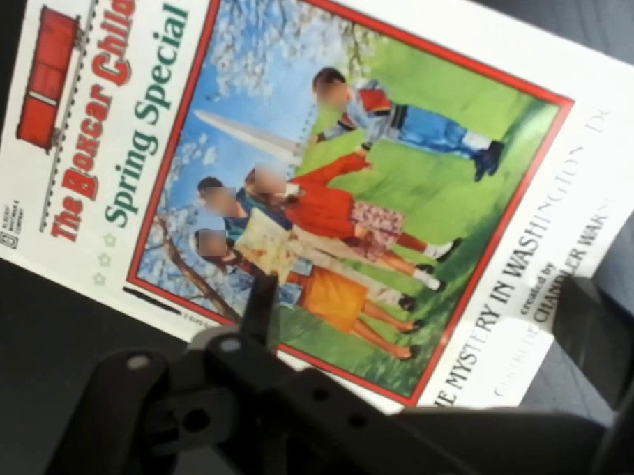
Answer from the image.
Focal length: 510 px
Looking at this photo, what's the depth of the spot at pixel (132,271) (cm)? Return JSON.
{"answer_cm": 18.7}
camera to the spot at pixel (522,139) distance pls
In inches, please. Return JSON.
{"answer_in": 6.2}
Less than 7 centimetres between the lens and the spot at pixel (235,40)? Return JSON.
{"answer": false}
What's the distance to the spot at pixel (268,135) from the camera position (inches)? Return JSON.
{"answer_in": 6.7}
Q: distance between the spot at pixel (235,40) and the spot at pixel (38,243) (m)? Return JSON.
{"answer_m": 0.105}
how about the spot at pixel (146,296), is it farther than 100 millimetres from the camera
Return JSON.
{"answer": true}
